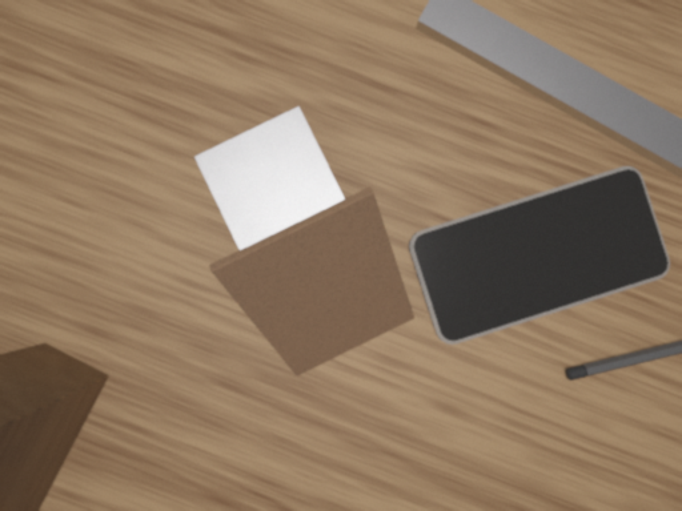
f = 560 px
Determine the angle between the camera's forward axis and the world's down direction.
1°
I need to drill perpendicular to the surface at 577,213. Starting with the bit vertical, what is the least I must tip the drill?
0°
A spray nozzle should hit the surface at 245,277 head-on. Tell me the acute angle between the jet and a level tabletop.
38°
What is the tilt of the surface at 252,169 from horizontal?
0°
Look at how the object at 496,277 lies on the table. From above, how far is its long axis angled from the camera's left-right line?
18°
